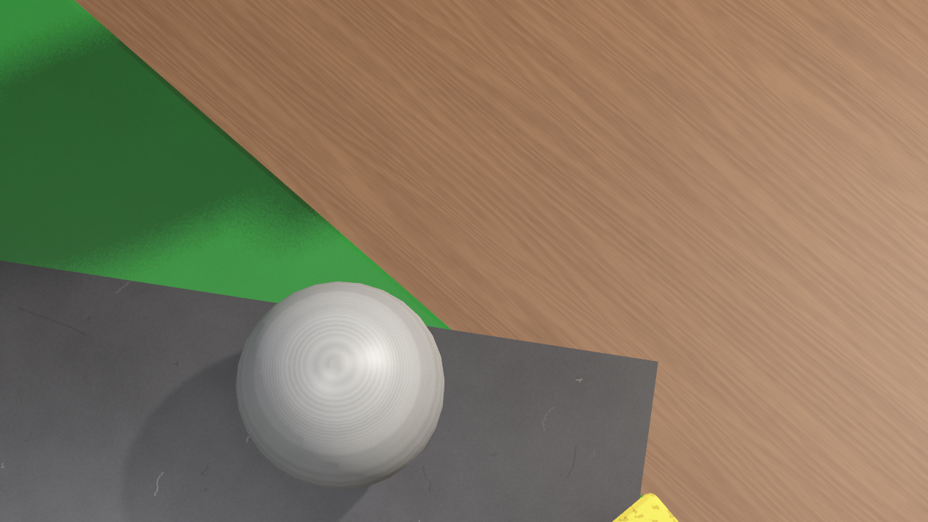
(1) Work out which of the spot at pixel (416,350) and the spot at pixel (601,3) is closer to the camera.
A) the spot at pixel (601,3) B) the spot at pixel (416,350)
Solution: B
(2) What's the z-distance of the ball at pixel (340,386) from the camera?
A) 0.393 m B) 0.637 m C) 1.032 m D) 0.243 m
Solution: B
(3) Not the pixel distance, the real one: how far is the ball at pixel (340,386) from the spot at pixel (356,399)?
Solution: 0.006 m
(4) From this vantage point, how far off is the spot at pixel (251,95)?
A) 0.726 m B) 1.418 m C) 2.770 m
Solution: B
(5) What's the range from the camera to the spot at pixel (602,173)?
A) 0.659 m B) 1.405 m
Solution: B
(6) Is the spot at pixel (317,472) at less than 1 m from the camera?
A) No B) Yes
Solution: B
(7) Depth estimate for the spot at pixel (356,399), please.
A) 0.449 m B) 0.638 m C) 0.316 m
Solution: B
